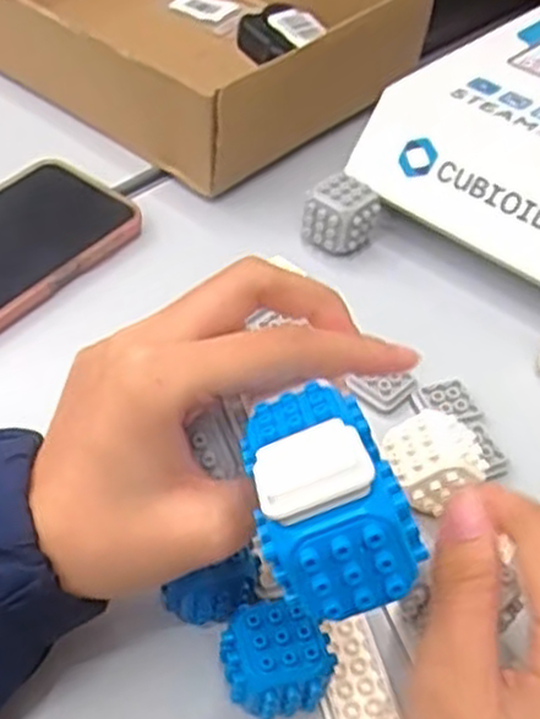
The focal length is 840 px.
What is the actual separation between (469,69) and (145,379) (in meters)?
0.345

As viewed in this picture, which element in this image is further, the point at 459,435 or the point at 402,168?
the point at 402,168

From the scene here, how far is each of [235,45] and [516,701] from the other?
0.517 m

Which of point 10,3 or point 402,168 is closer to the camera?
point 402,168

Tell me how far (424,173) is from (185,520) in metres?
0.290

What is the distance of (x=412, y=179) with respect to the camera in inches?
18.79

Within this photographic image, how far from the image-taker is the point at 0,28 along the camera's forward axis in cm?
56.3

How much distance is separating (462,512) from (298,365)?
0.070 meters

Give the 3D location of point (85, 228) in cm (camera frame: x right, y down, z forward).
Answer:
(-10.2, -7.2, 45.7)

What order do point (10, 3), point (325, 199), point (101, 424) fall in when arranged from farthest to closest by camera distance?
point (10, 3) > point (325, 199) > point (101, 424)

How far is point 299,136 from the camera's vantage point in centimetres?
54.6

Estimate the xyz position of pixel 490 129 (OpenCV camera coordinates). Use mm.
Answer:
(115, -121, 473)

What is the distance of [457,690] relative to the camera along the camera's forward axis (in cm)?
23.7

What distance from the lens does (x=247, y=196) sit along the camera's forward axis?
534 millimetres

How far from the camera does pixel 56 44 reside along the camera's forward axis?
0.526 meters

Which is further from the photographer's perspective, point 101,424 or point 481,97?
point 481,97

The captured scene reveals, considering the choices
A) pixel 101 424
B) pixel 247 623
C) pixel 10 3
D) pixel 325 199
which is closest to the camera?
pixel 101 424

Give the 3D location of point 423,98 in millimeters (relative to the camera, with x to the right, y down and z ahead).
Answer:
(82, -142, 484)

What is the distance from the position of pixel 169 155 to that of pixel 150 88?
0.049 metres

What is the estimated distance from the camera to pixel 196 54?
0.627 meters

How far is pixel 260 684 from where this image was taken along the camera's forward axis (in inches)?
11.09

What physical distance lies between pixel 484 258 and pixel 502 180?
0.040 m

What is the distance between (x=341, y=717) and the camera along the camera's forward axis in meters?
0.303
